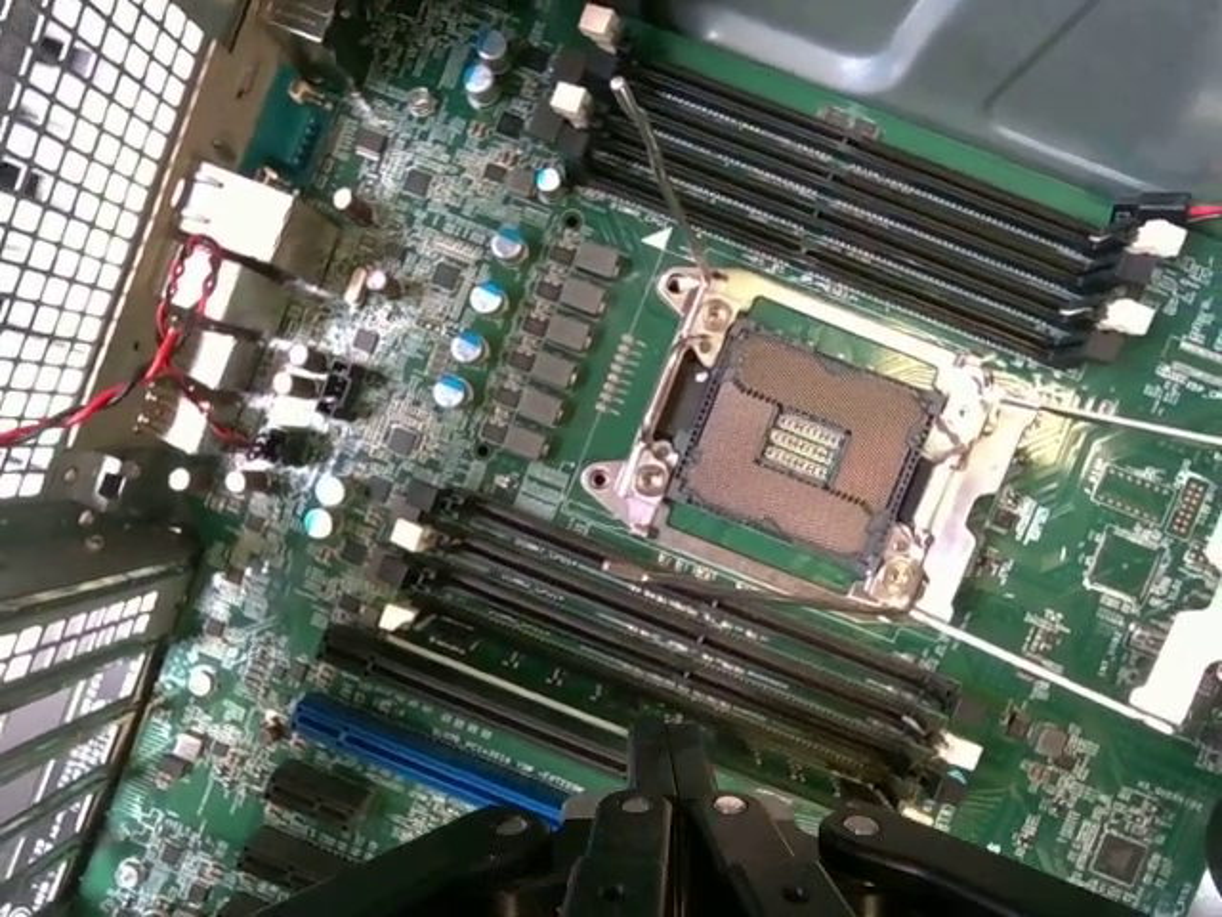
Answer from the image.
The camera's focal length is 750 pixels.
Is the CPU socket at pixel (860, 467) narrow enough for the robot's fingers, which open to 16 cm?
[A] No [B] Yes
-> B
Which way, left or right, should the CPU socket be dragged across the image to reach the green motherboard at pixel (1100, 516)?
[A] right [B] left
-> A
